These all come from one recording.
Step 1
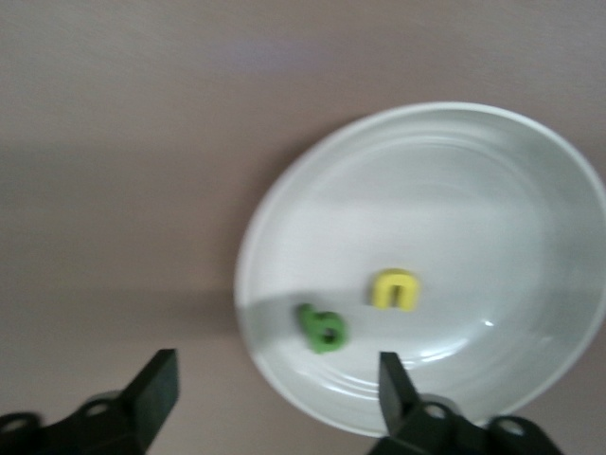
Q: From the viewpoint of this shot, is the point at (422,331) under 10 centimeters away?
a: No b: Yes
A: a
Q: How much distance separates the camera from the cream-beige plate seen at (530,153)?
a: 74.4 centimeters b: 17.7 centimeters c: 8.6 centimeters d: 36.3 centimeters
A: b
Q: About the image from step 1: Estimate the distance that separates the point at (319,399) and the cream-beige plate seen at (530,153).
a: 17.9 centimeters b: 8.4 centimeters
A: a
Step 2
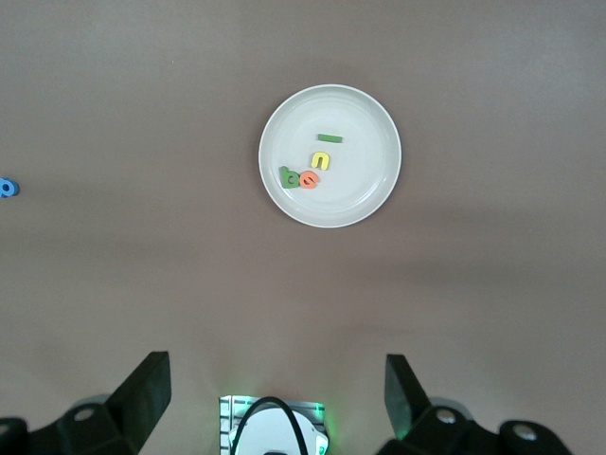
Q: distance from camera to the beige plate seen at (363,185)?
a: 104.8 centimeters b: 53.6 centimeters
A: b
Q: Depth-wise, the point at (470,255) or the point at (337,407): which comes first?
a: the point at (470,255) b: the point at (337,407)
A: a
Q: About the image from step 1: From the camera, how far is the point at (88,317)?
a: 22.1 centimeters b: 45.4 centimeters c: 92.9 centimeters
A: a
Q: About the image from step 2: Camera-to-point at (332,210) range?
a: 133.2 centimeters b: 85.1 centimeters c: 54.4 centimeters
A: c
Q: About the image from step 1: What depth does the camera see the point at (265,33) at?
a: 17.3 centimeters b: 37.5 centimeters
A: a
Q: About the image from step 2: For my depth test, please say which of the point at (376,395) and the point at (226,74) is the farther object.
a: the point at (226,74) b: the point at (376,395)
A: b
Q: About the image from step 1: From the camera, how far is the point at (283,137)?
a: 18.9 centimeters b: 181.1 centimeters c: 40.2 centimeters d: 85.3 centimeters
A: a
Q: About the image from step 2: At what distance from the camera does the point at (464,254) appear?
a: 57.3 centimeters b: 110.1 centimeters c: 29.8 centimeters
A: a
